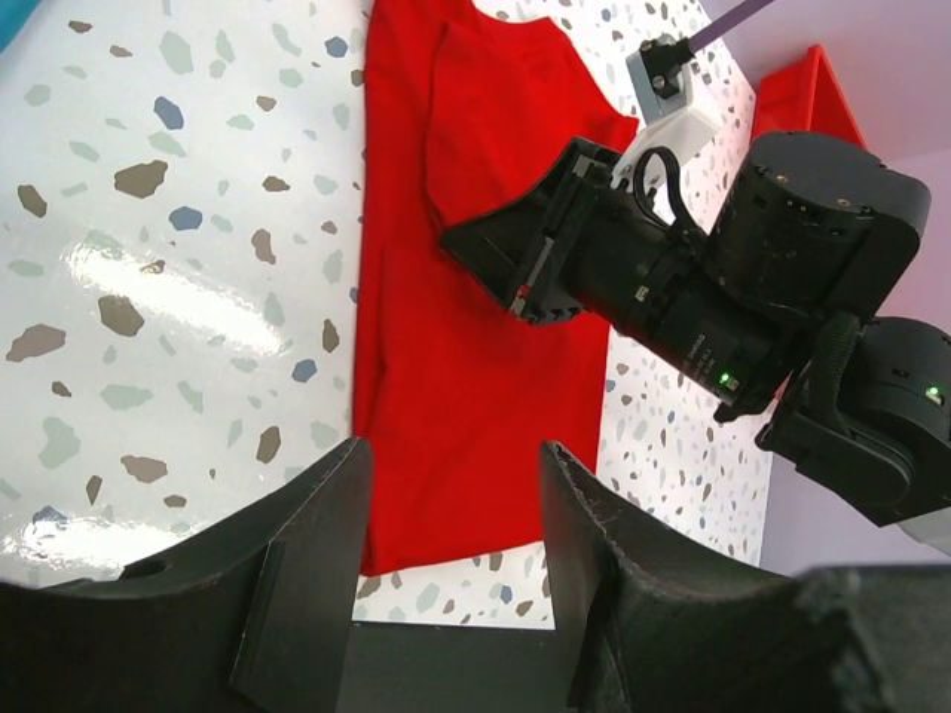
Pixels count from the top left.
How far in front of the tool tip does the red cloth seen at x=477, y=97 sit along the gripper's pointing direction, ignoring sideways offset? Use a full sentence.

The approach-axis offset between the TCP and the red cloth seen at x=477, y=97 is 0.328 meters.

